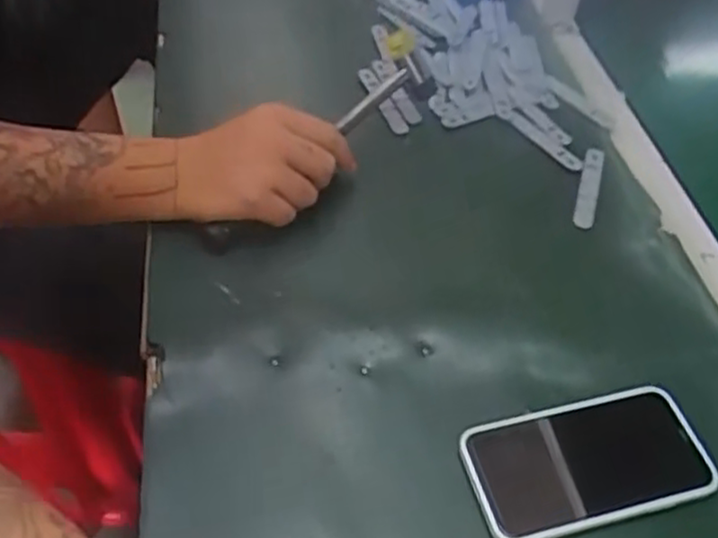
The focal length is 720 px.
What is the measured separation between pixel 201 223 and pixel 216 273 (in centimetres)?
4.1

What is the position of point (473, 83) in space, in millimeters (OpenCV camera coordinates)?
(107, -173, 672)

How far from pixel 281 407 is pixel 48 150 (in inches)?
9.45

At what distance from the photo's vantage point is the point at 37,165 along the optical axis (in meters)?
0.489

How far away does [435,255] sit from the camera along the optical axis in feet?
1.809

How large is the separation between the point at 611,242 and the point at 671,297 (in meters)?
0.060

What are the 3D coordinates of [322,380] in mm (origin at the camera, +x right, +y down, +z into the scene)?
(-24, 73, 471)

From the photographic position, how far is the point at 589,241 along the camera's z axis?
561 mm

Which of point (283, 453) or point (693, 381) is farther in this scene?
point (693, 381)

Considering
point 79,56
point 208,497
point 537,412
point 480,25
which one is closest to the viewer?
point 208,497

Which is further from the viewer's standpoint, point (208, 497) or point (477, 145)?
point (477, 145)

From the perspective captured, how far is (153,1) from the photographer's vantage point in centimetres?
79.1

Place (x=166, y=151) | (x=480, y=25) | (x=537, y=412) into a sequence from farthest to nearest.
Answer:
(x=480, y=25) → (x=166, y=151) → (x=537, y=412)

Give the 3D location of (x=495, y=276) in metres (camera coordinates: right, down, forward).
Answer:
(0.101, 0.006, 0.535)

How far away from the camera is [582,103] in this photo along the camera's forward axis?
66.4 centimetres

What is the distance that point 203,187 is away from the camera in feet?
1.704

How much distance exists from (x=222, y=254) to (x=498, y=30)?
15.71 inches

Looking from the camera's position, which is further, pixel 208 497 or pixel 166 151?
pixel 166 151

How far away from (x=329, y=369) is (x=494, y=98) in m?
0.318

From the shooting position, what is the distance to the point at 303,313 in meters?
0.510

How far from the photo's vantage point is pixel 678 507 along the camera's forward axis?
429mm

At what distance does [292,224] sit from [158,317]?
0.397ft

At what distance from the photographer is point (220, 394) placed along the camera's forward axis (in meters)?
0.450
